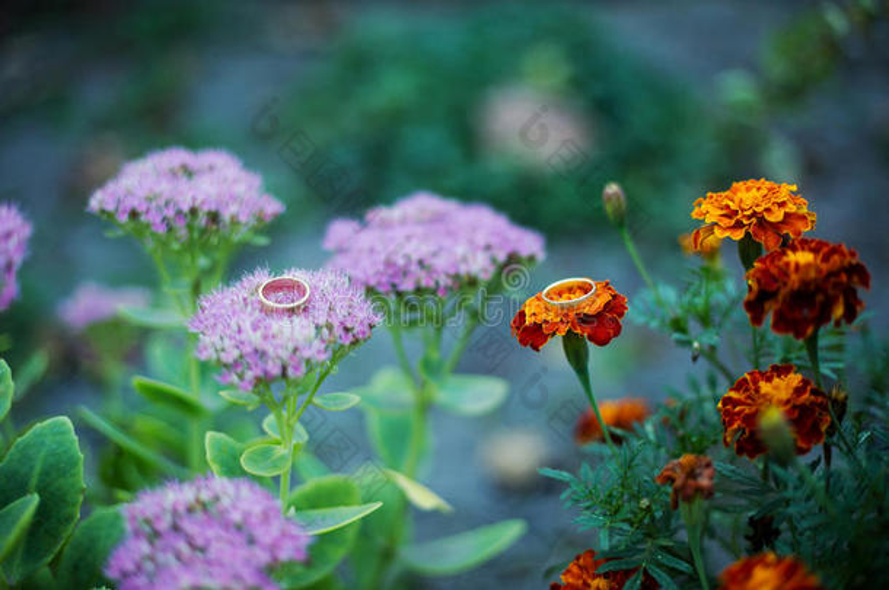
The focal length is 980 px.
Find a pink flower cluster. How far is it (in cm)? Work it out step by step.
Location: (429, 245)
Edge pixels: (327, 248), (542, 239)
Span in the image = √((542 - 327)² + (248 - 239)²) = 215 px
Physical span ≈ 9.4 cm
Distance = focal length × physical span / span in the image = 980 × 9.4 / 215 = 42.8 cm
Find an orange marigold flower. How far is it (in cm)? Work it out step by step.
Location: (752, 213)
Edge pixels: (692, 216), (813, 213)
Span in the image = √((813 - 692)² + (216 - 213)²) = 121 px
Physical span ≈ 4.4 cm
Distance = focal length × physical span / span in the image = 980 × 4.4 / 121 = 35.6 cm
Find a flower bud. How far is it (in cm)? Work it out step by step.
Location: (777, 434)
Edge pixels: (767, 408), (787, 462)
Span in the image = √((787 - 767)² + (462 - 408)²) = 58 px
Physical span ≈ 1.7 cm
Distance = focal length × physical span / span in the image = 980 × 1.7 / 58 = 28.7 cm
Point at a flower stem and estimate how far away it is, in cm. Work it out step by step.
Location: (583, 376)
Edge pixels: (569, 332), (615, 453)
Span in the image = √((615 - 569)² + (453 - 332)²) = 129 px
Physical span ≈ 4.8 cm
Distance = focal length × physical span / span in the image = 980 × 4.8 / 129 = 36.5 cm
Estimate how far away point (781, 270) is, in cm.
32.3
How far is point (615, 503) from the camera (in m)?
0.35
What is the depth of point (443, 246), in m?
0.42
